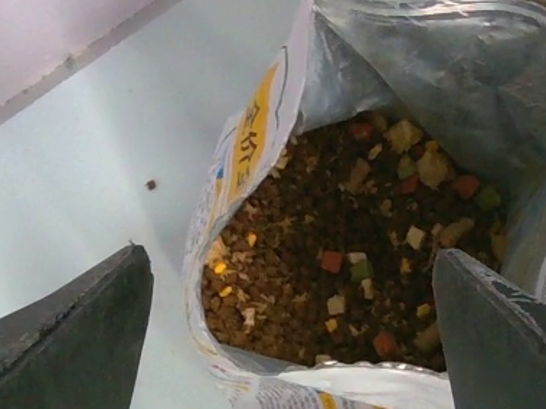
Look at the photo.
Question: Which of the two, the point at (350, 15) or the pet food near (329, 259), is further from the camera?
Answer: The pet food near (329, 259)

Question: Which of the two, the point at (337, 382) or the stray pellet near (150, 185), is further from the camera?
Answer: The stray pellet near (150, 185)

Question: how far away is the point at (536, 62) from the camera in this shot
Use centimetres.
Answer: 28.1 centimetres

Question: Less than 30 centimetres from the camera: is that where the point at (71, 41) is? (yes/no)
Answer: No

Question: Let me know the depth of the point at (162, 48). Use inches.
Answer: 23.9 inches

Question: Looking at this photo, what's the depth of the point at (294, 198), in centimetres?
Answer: 41.6 centimetres

